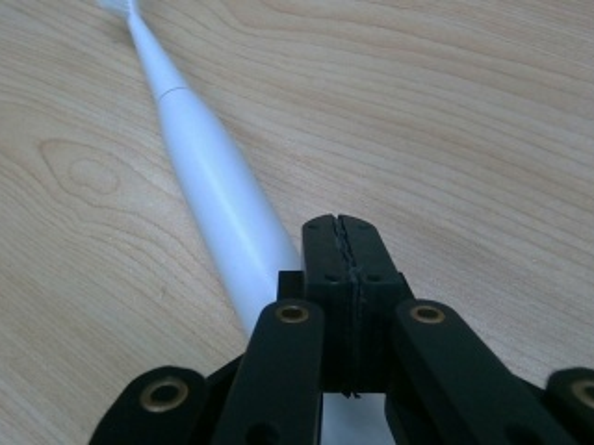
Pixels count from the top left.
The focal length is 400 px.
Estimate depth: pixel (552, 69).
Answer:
Approx. 156mm
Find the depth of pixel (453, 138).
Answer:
Approx. 150mm
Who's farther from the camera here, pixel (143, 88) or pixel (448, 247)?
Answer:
Pixel (143, 88)
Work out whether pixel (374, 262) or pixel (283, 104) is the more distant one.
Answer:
Pixel (283, 104)
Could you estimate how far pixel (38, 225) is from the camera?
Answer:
Approx. 156mm
